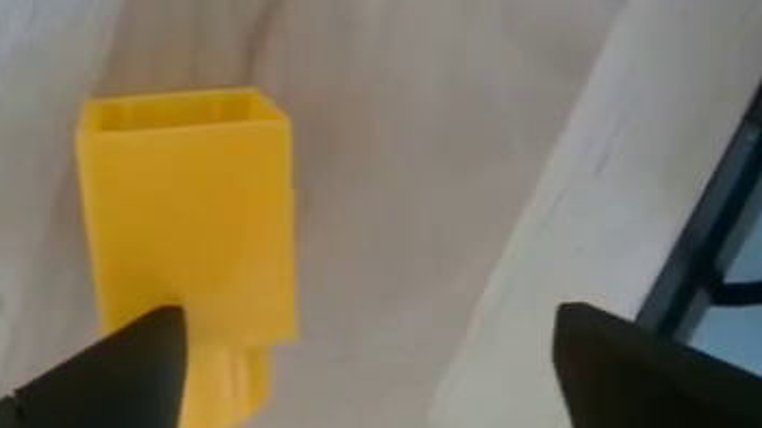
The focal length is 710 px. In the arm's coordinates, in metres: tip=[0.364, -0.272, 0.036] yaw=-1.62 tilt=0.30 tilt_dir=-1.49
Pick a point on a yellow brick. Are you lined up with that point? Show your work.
Yellow brick: at (189, 253)
Spot straight below the gripper: (295, 243)
Gap right in the picture ≈ -0.025 m
Gap up in the picture ≈ 0.013 m
Picture right, in the arm's axes = (cos(yaw), sin(yaw)) = (cos(-1.62), sin(-1.62)) = (-0.049, -0.999)
Picture up, in the arm's axes = (-sin(yaw), cos(yaw)) = (0.999, -0.049)
Move = gap right · picture right + gap up · picture up = -0.025 · (-0.049, -0.999) + 0.013 · (0.999, -0.049) = (0.014, 0.024) m
Target = tip + move = (0.364, -0.272) + (0.014, 0.024) = (0.378, -0.248) m
Distance to move = √(0.014² + 0.024²) = 0.028 m
Lined up (within 0.02 m)? 0.028 ≥ 0.02, so no
